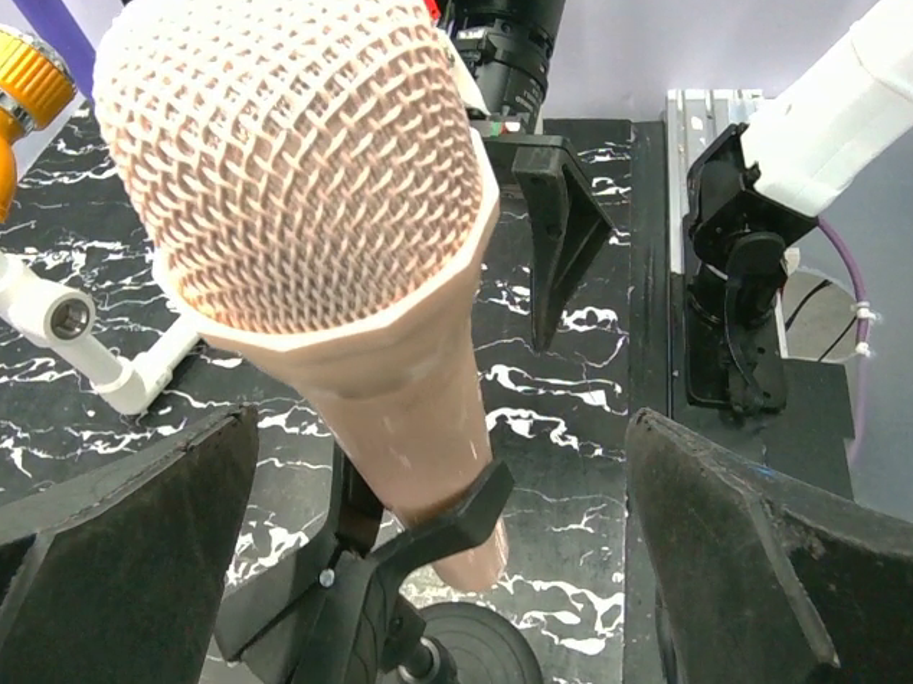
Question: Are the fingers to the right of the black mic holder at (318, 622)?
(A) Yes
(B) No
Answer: (A)

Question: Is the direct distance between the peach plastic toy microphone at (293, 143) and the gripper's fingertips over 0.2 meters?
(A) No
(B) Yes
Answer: (A)

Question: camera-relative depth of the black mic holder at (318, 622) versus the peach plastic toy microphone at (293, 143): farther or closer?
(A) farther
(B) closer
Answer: (A)

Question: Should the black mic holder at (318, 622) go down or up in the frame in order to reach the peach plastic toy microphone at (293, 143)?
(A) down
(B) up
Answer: (B)

